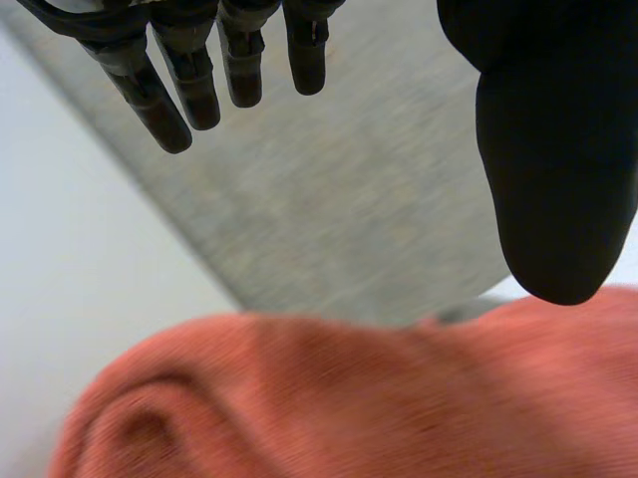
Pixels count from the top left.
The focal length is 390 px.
- What's the z-distance of pixel (261, 146) from the camera?
- 21.3in
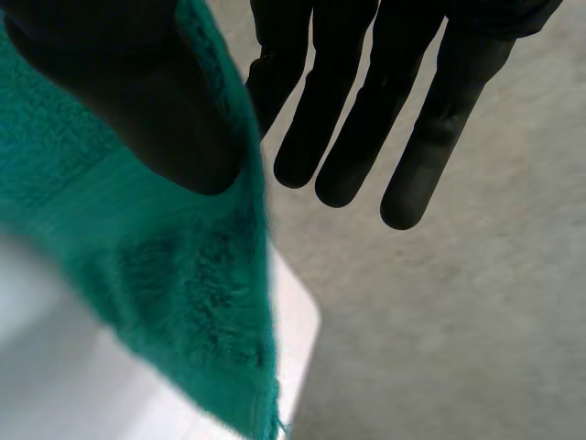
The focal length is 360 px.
- What's the z-distance of pixel (469, 216) from the camera?
- 19.9in
